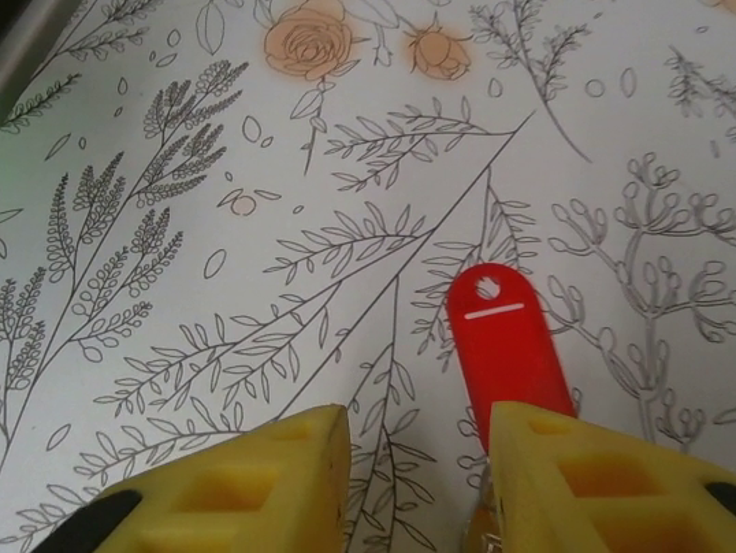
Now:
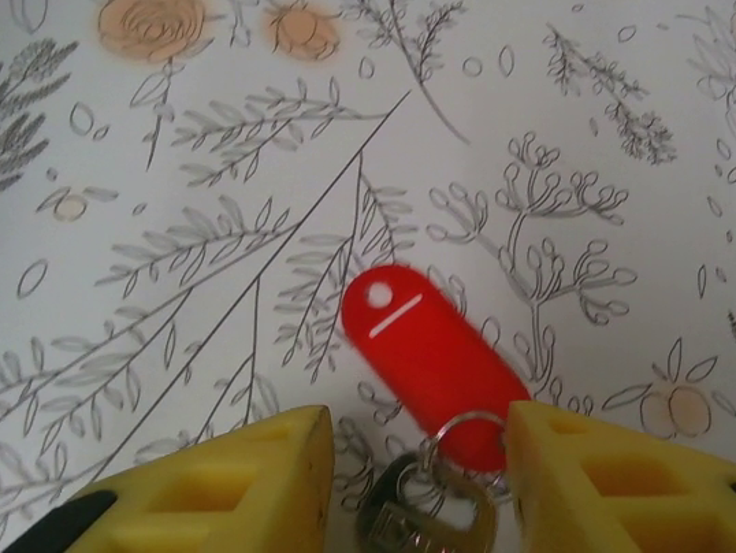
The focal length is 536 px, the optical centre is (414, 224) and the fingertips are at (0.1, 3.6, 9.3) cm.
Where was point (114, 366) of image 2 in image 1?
[278, 342]
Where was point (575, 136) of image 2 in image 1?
[695, 158]
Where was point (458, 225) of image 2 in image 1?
[579, 238]
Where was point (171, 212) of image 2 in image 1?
[325, 213]
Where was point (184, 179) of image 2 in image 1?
[335, 185]
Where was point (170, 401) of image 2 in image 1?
[323, 376]
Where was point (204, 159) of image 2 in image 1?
[352, 167]
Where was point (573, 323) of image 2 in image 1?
[688, 339]
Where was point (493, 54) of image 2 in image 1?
[615, 75]
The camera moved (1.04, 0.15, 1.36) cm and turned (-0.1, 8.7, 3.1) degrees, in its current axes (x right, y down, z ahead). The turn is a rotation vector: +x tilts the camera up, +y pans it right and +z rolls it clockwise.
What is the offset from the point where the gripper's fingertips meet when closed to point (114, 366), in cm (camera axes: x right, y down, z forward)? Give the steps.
In image 1: (278, 342)
Lens distortion: small
Corrected for the turn = (278, 342) rotated by (0.1, -8.7, -3.1) degrees = (194, 357)
Shift in x = 194 - 114 = 80 px
Pixels from centre = 194 - 414 = -220 px
Depth = (focal length * move right - pixels from centre * move ahead) / shift = (536 * 1.04 - (-220) * 1.36) / 80 = (557.44 - (-299.2)) / 80 = 856.64 / 80 = 10.7 cm
Right of the camera = (x - centre x) * depth / focal length = (114 - 414) * 10.7 / 536 = -6.0 cm
Down from the camera = (y - centre y) * depth / focal length = (366 - 224) * 10.7 / 536 = 2.8 cm
From the fingertips = (right, down, depth) - fingertips = (-6.0, 2.8, 10.7) - (0.1, 3.6, 9.3) = (-6.1, -0.8, 1.4) cm
Between the fingers? no
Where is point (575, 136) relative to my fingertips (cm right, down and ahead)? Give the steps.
In image 1: (695, 158)
Lens distortion: small
Corrected for the turn = (695, 158) rotated by (0.1, -8.7, -3.1) degrees = (595, 149)
Shift in x = 595 - 575 = 20 px
Pixels from centre = 595 - 414 = 181 px
Depth = (focal length * move right - pixels from centre * move ahead) / shift = (536 * 1.04 - 181 * 1.36) / 20 = (557.44 - 246.16) / 20 = 311.28 / 20 = 15.6 cm
Right of the camera = (x - centre x) * depth / focal length = (575 - 414) * 15.6 / 536 = 4.7 cm
Down from the camera = (y - centre y) * depth / focal length = (136 - 224) * 15.6 / 536 = -2.6 cm
From the fingertips = (right, down, depth) - fingertips = (4.7, -2.6, 15.6) - (0.1, 3.6, 9.3) = (4.6, -6.2, 6.3) cm
Between the fingers? no
